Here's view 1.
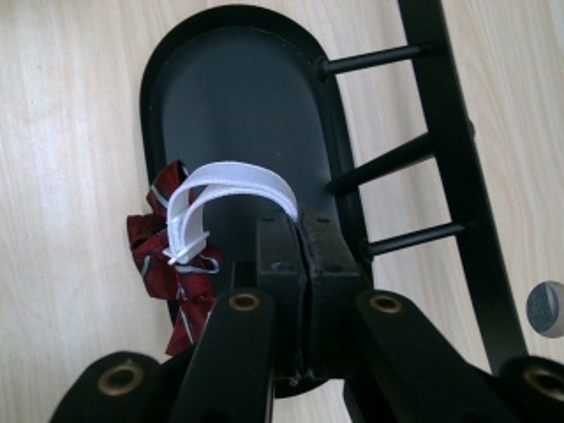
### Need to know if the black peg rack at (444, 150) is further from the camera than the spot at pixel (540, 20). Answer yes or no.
no

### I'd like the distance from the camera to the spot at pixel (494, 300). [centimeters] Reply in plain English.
The spot at pixel (494, 300) sits 14.3 cm from the camera.

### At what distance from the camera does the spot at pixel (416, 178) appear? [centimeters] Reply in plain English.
The spot at pixel (416, 178) is at a depth of 34.2 cm.

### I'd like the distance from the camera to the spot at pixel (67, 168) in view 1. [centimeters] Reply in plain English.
The spot at pixel (67, 168) in view 1 appears at a camera distance of 29.1 cm.

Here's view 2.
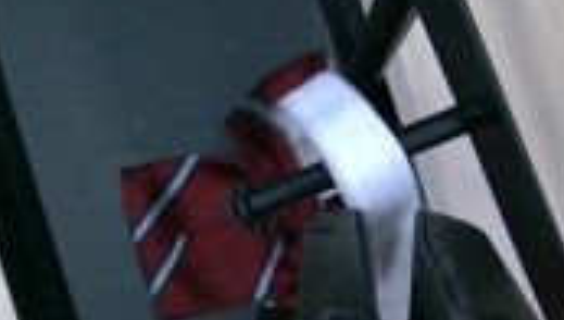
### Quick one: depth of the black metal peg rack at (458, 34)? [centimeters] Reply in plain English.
The range from the camera to the black metal peg rack at (458, 34) is 10.6 cm.

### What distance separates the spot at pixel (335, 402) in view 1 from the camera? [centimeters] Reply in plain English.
Along the camera's viewing axis, the spot at pixel (335, 402) in view 1 is 31.6 cm out.

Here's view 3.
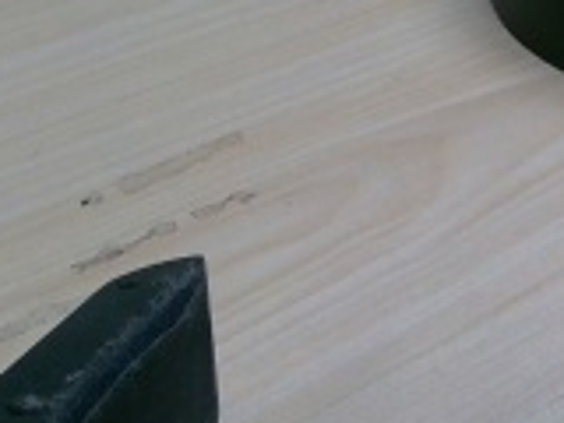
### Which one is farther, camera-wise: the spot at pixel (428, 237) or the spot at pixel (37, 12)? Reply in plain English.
In terms of distance to the camera, between the spot at pixel (428, 237) and the spot at pixel (37, 12) the larger belongs to the spot at pixel (37, 12).

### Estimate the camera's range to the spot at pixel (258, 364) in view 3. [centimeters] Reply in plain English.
The spot at pixel (258, 364) in view 3 is at a depth of 19.6 cm.

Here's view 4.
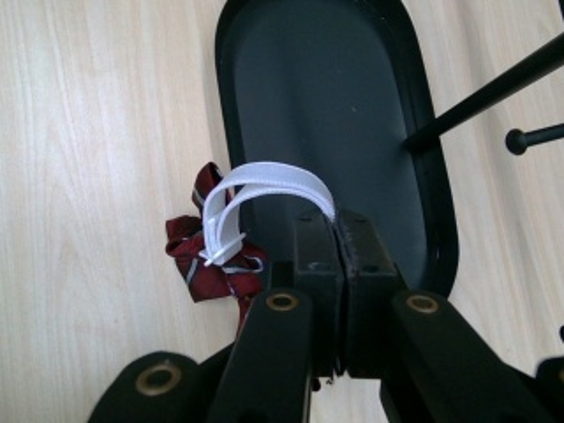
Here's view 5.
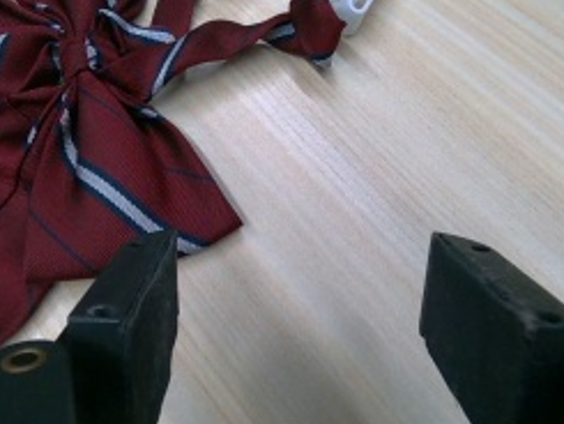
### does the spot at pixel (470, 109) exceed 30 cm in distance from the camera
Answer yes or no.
no

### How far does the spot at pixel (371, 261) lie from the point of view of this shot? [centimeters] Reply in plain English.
The camera is separated from the spot at pixel (371, 261) by 13.7 cm.

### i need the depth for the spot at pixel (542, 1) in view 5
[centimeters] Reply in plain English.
Seen from the camera, the spot at pixel (542, 1) in view 5 lies at a depth of 17.1 cm.

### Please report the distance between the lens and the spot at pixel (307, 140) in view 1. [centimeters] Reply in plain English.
The camera's distance to the spot at pixel (307, 140) in view 1 comes out to 32.3 cm.

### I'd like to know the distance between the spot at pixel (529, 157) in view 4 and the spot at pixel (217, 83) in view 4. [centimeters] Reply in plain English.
Measured in 3D, the distance from the spot at pixel (529, 157) in view 4 to the spot at pixel (217, 83) in view 4 is 27.0 cm.

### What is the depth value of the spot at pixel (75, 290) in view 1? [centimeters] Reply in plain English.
Seen from the camera, the spot at pixel (75, 290) in view 1 lies at a depth of 28.5 cm.

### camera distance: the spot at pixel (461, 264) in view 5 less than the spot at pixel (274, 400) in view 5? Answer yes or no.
yes

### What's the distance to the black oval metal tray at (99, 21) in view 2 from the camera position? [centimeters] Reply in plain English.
The camera is separated from the black oval metal tray at (99, 21) in view 2 by 29.6 cm.

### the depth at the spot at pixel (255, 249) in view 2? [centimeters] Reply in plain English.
By my estimate, the spot at pixel (255, 249) in view 2 is 28.3 cm from the camera.

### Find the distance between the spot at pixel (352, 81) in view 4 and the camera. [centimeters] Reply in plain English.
The spot at pixel (352, 81) in view 4 lies at roughly 30.8 cm from the camera.

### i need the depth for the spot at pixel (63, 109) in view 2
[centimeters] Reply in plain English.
The depth of the spot at pixel (63, 109) in view 2 is 29.2 cm.

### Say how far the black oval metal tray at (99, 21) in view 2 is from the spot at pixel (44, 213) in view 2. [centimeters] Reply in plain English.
The 3D distance between the black oval metal tray at (99, 21) in view 2 and the spot at pixel (44, 213) in view 2 comes to 8.1 cm.

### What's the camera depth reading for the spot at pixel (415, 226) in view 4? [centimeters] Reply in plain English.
The estimated depth of the spot at pixel (415, 226) in view 4 from the camera is 30.4 cm.

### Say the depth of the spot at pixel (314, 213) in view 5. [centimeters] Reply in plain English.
Measured from the camera, the spot at pixel (314, 213) in view 5 is 14.2 cm away.

